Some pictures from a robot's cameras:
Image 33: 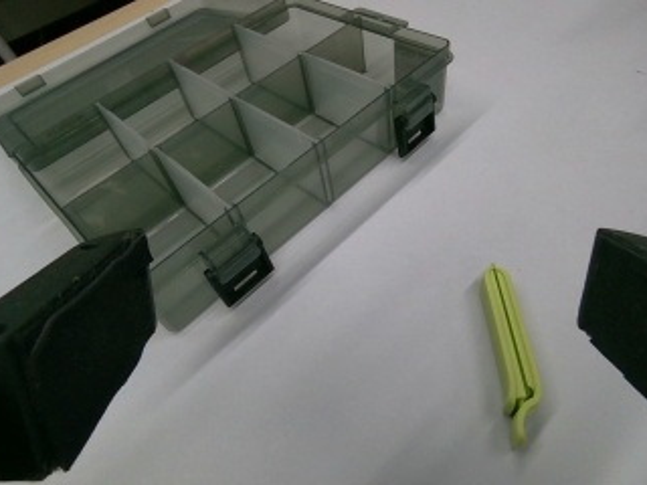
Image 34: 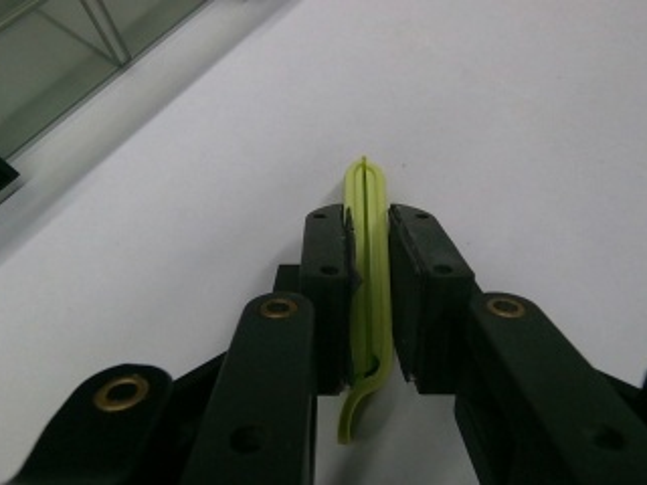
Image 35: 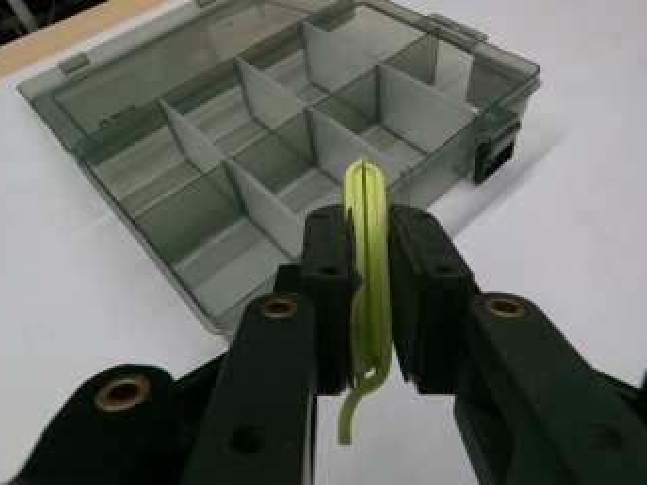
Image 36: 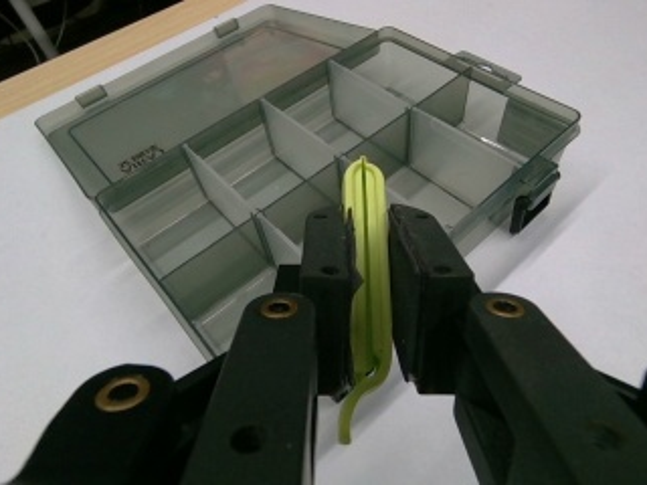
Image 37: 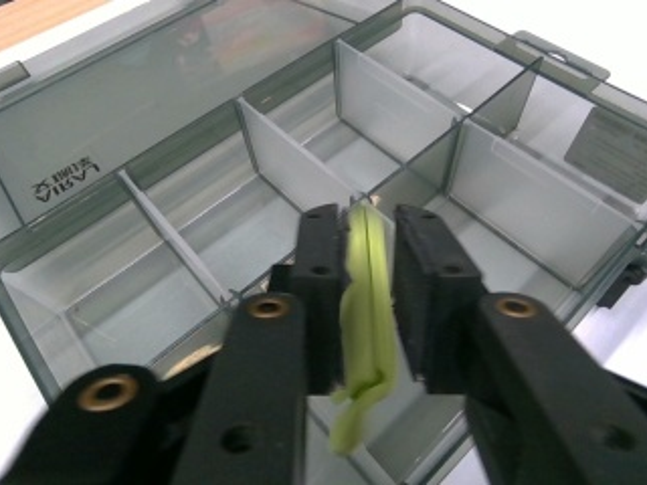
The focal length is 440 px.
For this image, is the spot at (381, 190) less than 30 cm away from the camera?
yes

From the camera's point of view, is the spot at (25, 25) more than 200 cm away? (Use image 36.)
no

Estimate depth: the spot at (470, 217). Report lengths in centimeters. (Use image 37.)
17 cm

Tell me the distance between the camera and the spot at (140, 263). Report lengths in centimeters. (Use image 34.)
11 cm

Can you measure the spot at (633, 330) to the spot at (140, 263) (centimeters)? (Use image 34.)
12 cm

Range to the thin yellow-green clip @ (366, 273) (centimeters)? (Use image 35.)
9 cm

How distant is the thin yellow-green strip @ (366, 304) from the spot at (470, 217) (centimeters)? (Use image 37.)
10 cm

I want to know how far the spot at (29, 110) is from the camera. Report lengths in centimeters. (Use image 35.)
30 cm

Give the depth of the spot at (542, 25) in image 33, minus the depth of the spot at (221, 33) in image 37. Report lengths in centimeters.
5 cm

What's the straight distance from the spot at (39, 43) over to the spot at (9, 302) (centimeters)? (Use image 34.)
7 cm

